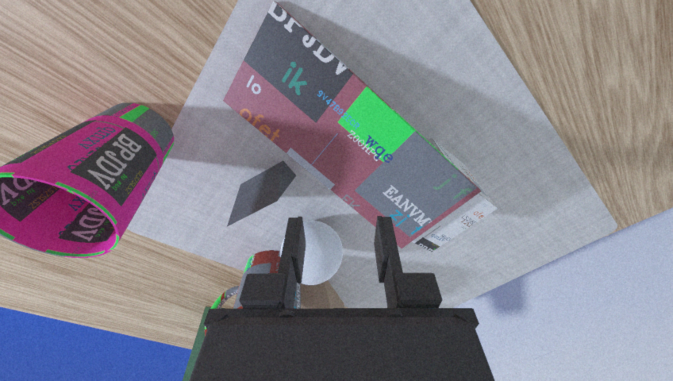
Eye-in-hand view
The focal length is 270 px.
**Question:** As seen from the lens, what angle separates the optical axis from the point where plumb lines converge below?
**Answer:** About 41 deg.

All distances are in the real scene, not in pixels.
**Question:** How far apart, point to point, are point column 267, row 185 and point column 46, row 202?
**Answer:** About 0.133 meters.

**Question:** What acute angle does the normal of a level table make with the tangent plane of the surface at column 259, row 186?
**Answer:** About 0 deg.

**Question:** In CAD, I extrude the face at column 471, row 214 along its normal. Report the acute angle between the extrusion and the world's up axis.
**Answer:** About 0 deg.

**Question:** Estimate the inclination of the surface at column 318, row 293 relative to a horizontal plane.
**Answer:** About 51 deg.

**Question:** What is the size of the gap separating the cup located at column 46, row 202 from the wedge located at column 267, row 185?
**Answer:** About 0.058 meters.

